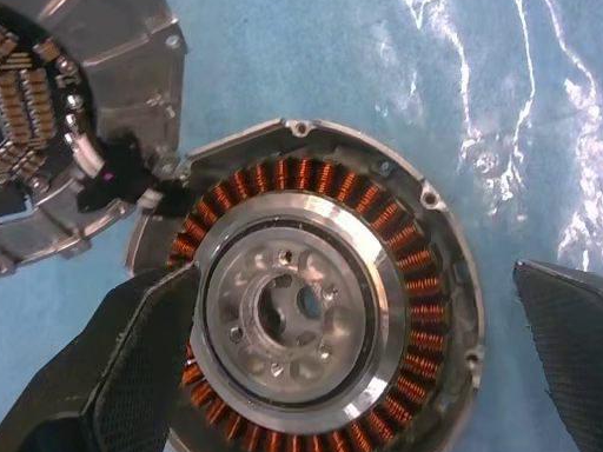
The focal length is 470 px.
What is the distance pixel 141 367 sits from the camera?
0.07m

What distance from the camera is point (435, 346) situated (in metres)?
0.11

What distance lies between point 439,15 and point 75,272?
15.9 cm

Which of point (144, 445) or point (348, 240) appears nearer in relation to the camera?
point (144, 445)

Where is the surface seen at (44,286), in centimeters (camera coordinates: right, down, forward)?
(-10.5, 2.5, 19.0)

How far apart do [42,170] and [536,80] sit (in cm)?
12.5

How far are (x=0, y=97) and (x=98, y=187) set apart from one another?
27 millimetres

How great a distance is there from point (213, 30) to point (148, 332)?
120mm

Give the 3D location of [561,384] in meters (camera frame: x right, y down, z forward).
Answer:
(0.048, 0.029, 0.084)

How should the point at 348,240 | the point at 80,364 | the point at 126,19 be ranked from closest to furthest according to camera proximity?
the point at 80,364, the point at 126,19, the point at 348,240

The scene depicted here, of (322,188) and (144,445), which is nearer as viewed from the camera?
(144,445)

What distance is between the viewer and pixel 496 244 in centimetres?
12.4

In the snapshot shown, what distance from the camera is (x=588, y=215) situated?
11.6cm

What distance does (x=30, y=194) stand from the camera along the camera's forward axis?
0.11 m

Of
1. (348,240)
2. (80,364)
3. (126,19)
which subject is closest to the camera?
(80,364)

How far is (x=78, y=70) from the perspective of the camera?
0.10m

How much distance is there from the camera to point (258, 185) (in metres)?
0.12

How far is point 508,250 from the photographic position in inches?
4.83

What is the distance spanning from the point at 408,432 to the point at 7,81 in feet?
0.38

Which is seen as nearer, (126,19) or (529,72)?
(126,19)

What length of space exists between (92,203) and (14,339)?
0.404 feet

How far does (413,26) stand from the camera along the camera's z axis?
13.4 cm

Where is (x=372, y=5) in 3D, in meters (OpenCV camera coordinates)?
(0.021, -0.066, 0.139)
